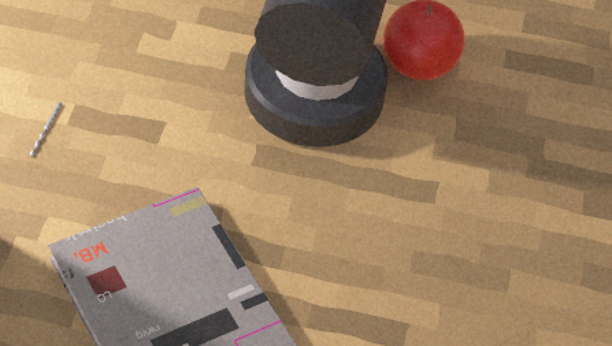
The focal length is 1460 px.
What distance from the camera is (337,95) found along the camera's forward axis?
1222 mm

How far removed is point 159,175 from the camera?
1203mm

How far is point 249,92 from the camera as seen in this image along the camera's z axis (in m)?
1.233

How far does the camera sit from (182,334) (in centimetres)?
109.1

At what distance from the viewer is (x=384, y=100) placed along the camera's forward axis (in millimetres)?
1251

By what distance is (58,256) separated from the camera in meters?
1.124

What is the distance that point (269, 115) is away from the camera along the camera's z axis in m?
1.220

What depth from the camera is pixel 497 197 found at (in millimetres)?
1217

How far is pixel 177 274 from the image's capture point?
112.3 cm
